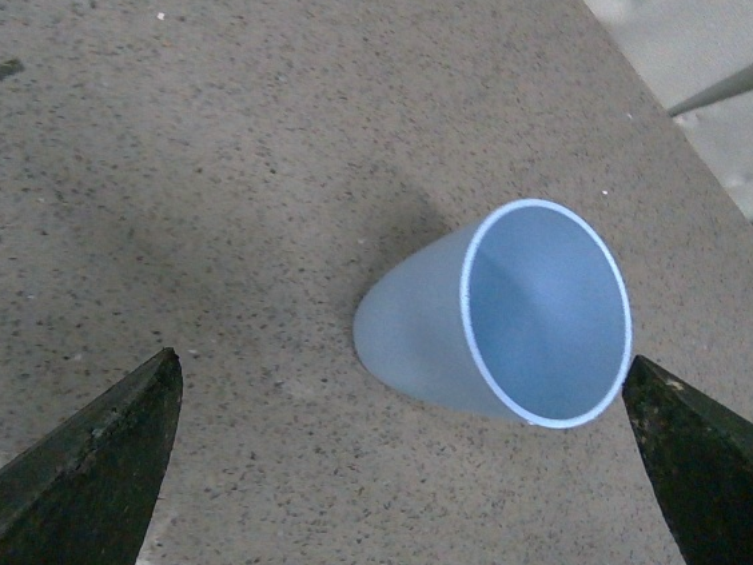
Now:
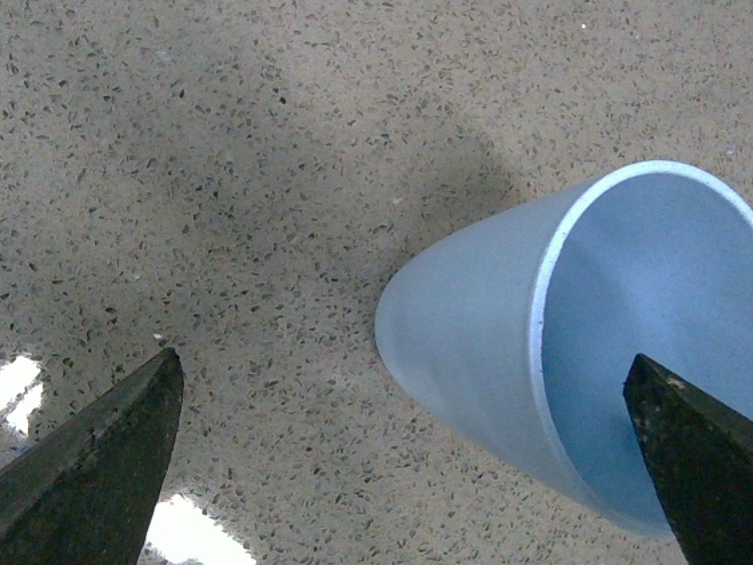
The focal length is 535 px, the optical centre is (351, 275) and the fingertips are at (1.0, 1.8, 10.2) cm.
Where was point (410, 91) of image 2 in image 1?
[365, 160]
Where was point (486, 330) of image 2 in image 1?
[437, 320]
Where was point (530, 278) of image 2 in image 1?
[456, 287]
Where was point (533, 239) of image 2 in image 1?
[454, 259]
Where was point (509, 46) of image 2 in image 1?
[434, 123]
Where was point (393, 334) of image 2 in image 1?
[370, 338]
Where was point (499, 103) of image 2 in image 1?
[431, 165]
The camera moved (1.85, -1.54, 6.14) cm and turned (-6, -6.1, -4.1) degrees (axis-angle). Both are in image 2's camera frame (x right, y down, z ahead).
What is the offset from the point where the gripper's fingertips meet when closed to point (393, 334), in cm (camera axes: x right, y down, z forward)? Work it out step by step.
Same point in image 1: (370, 338)
Lens distortion: small
With the camera's turn undone = (370, 338) rotated by (6, 6.1, 4.1) degrees = (425, 285)
Disparity in y = 285 − 334 = -49 px
Pixels from centre = 285 − 275 = 10 px
Depth = (focal length × move down − pixels from centre × move ahead) / disparity = (535 × (-1.54) − 10 × 6.14) / (-49) = (-823.9 − 61.4) / (-49) = -885.3 / (-49) = 18.1 cm
Right of the camera = (x − centre x) × depth / focal length = (393 − 351) × 18.1 / 535 = 1.4 cm
Down from the camera = (y − centre y) × depth / focal length = (334 − 275) × 18.1 / 535 = 2.0 cm
From the fingertips = (right, down, depth) − fingertips = (1.4, 2.0, 18.1) − (1.0, 1.8, 10.2) = (0.4, 0.2, 7.9) cm
Between the fingers? no
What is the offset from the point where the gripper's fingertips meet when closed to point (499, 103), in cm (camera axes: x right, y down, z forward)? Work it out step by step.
Same point in image 1: (431, 165)
Lens distortion: small
With the camera's turn undone = (431, 165) rotated by (6, 6.1, 4.1) degrees = (504, 110)
Disparity in y = 110 − 103 = 7 px, too small to triangulate
Depth ≈ 22.6 cm
Right of the camera = (x − centre x) × depth / focal length = (499 − 351) × 22.6 / 535 = 6.3 cm
Down from the camera = (y − centre y) × depth / focal length = (103 − 275) × 22.6 / 535 = -7.3 cm
From the fingertips = (right, down, depth) − fingertips = (6.3, -7.3, 22.6) − (1.0, 1.8, 10.2) = (5.3, -9.1, 12.4) cm
Between the fingers? no
